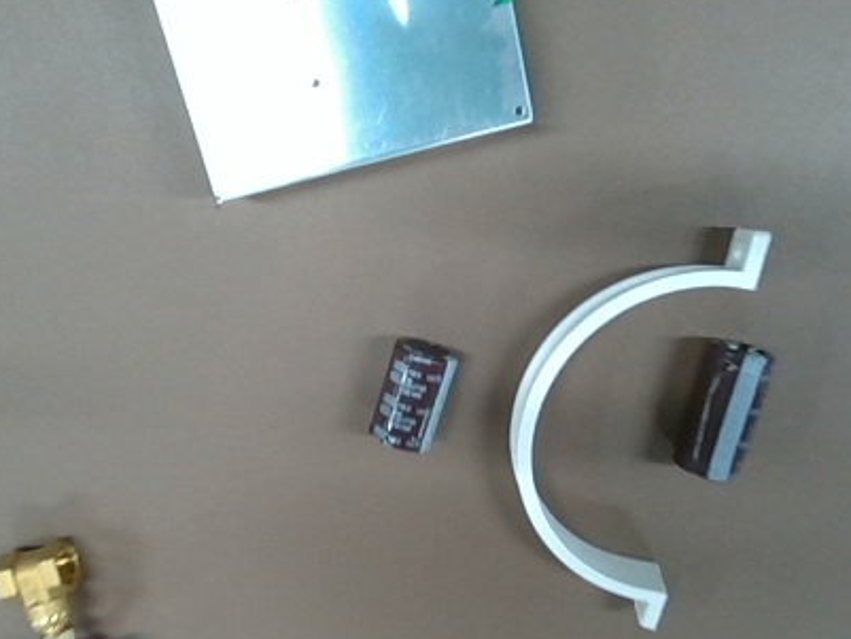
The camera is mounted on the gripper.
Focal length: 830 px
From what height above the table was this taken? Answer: 37.9 centimeters
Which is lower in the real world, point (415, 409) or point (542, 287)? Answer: point (542, 287)
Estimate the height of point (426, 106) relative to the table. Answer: 3.8 centimeters
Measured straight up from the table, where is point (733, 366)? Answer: 2.8 centimeters
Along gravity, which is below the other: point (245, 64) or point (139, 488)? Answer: point (139, 488)
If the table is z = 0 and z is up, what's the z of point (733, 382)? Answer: 2.9 centimeters
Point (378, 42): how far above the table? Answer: 3.8 centimeters
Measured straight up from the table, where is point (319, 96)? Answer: 3.8 centimeters
